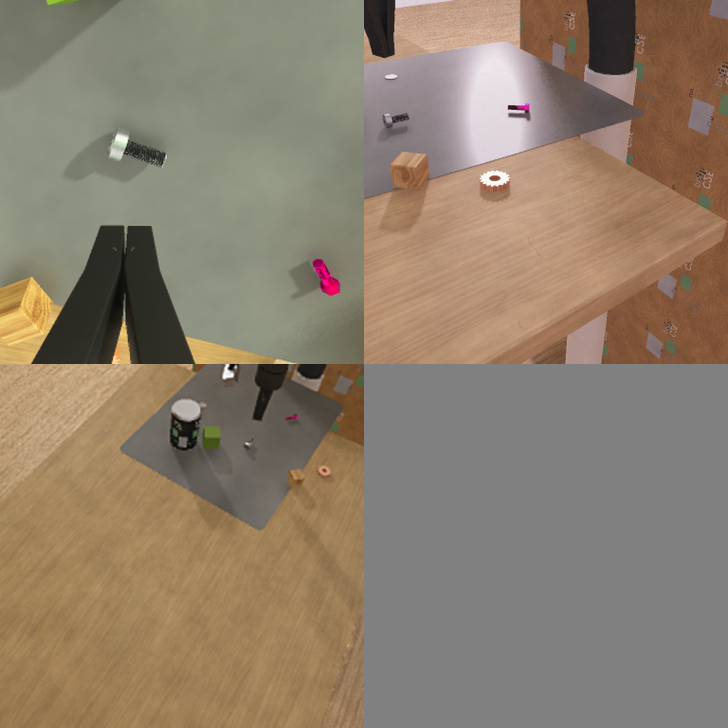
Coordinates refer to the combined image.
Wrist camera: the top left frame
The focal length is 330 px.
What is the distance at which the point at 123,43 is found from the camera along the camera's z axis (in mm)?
173

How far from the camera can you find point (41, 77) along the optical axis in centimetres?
17.6

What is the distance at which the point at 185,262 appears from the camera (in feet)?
0.84

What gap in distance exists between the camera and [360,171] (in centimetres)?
23.1

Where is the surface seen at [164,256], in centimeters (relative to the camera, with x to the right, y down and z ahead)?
(-1.4, 5.5, 25.0)

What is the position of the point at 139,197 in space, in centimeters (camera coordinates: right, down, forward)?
(-2.9, 1.1, 22.2)

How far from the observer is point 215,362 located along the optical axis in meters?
0.32

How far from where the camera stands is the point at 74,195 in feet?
0.71

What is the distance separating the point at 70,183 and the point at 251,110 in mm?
122

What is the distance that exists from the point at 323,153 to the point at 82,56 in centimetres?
15.8

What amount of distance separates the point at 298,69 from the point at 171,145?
0.08 m

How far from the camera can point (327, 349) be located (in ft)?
1.06

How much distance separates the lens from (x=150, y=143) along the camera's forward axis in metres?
0.20

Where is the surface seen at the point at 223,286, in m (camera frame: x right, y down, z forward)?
(0.031, 0.083, 0.272)

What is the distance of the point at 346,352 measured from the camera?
32.8 centimetres
